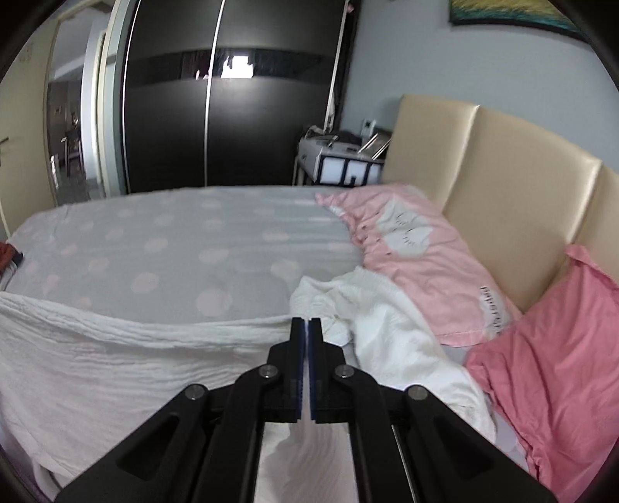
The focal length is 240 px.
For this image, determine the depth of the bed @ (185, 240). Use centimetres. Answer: ~58.8 centimetres
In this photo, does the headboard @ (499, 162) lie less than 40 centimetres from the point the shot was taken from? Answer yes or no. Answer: no
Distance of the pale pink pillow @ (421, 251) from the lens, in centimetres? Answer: ~60.7 centimetres
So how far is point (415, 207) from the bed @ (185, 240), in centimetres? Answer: ~71.9 centimetres
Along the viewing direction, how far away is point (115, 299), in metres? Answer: ~0.386 metres
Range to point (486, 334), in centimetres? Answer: ~42.2 centimetres
